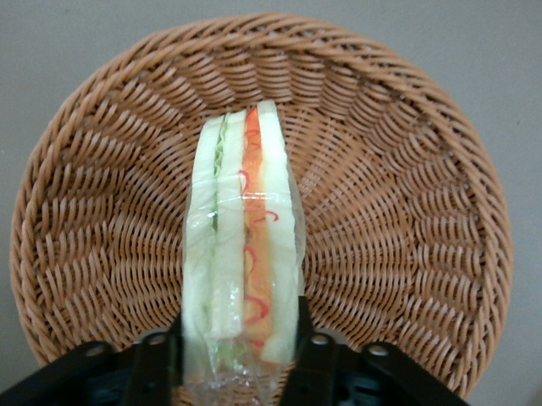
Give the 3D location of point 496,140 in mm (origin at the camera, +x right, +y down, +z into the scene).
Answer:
(160, -48, 234)

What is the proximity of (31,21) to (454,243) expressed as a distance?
1.046 feet

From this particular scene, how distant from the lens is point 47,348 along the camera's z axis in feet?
0.664

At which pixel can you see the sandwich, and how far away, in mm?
[243,254], 139 mm

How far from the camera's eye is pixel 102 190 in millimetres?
220

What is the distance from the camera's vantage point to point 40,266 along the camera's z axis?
0.201 meters

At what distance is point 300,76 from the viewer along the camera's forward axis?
194 millimetres

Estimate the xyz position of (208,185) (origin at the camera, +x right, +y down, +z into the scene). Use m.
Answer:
(-0.030, -0.010, 0.154)

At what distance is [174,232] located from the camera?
0.234 metres

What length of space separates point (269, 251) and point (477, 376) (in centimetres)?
15.8

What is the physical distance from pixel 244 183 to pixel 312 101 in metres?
0.091

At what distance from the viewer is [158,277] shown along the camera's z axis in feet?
0.774

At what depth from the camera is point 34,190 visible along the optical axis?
186mm

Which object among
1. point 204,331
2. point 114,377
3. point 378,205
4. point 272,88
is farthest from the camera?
point 378,205

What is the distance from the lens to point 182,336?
12.8 centimetres

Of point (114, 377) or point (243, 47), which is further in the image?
point (243, 47)

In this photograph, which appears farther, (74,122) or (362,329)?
(362,329)

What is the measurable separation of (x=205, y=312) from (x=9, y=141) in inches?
8.56
